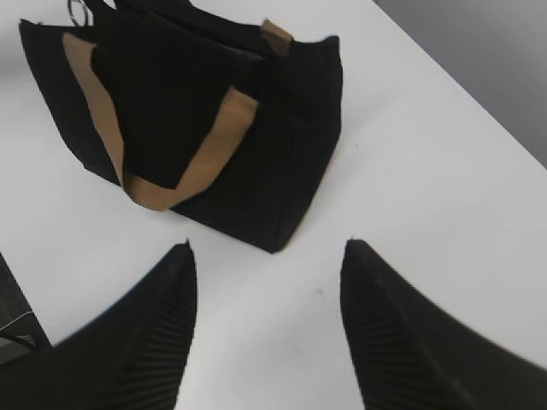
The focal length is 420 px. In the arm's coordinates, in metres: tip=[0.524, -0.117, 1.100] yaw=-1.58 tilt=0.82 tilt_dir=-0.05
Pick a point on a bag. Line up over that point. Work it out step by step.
Bag: pixel (283, 146)
Where the gripper would land: (252, 337)
Gap right in the image: about 0.023 m
Gap up in the image: about 0.141 m
Image right, in the arm's axes = (cos(yaw), sin(yaw)) = (cos(-1.58), sin(-1.58)) = (-0.009, -1.000)
Image up, in the arm's axes = (-sin(yaw), cos(yaw)) = (1.000, -0.009)
Move = gap right * image right + gap up * image up = 0.023 * (-0.009, -1.000) + 0.141 * (1.000, -0.009) = (0.141, -0.024) m
New position = tip + move = (0.524, -0.117) + (0.141, -0.024) = (0.665, -0.141) m
Distance to move = sqrt(0.141^2 + (-0.024)^2) = 0.143 m
Already lined up (within 0.02 m)? 0.143 >= 0.02, so no
